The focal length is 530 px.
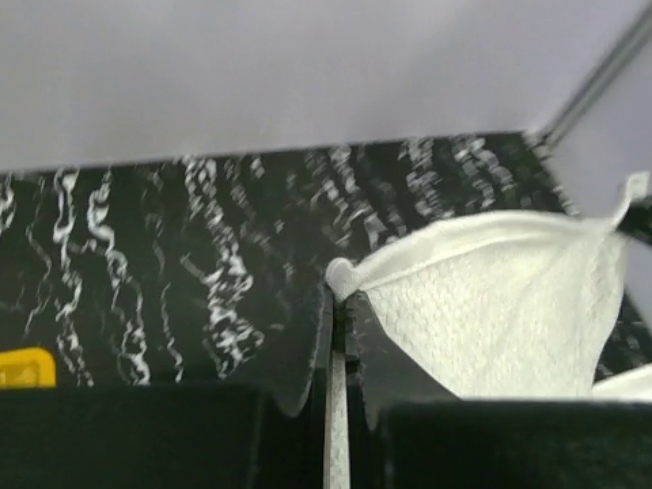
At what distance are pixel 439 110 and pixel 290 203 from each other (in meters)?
0.29

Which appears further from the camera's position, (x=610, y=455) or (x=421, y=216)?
(x=421, y=216)

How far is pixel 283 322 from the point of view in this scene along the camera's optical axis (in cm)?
64.5

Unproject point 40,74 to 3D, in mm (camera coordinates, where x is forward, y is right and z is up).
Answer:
(560, -300, 179)

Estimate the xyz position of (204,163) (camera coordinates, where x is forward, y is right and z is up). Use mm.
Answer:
(741, -168, 113)

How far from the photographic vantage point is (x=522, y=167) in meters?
0.90

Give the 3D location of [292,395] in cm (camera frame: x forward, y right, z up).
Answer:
(7.4, -0.5, -2.1)

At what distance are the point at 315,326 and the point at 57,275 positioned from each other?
585mm

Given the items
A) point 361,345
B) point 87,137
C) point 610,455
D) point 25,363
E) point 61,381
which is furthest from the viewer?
point 87,137

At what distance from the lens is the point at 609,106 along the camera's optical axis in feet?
2.80

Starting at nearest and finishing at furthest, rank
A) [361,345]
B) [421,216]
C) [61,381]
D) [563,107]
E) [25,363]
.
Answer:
[361,345] < [25,363] < [61,381] < [421,216] < [563,107]

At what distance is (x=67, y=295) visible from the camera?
60.1 centimetres

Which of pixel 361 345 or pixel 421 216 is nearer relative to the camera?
pixel 361 345

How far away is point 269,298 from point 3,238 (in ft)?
1.02

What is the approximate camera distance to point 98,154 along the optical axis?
689 millimetres

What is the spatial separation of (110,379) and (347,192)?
39.7cm

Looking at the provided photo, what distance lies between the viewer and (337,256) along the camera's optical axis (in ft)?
2.34

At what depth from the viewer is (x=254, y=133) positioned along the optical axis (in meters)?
0.74

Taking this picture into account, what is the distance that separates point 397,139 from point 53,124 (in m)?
0.49

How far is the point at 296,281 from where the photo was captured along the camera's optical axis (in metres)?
0.68

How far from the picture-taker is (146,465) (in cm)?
3.2

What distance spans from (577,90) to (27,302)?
2.884 ft

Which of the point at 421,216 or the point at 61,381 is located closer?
the point at 61,381
